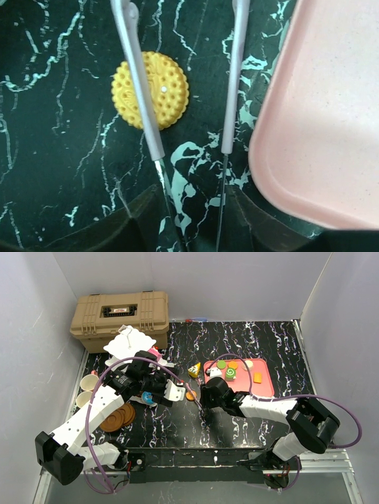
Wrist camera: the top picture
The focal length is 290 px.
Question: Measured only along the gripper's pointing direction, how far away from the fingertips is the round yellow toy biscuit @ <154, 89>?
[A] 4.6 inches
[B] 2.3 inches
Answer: [B] 2.3 inches

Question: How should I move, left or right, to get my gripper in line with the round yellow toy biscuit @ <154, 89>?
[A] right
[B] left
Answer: [B] left

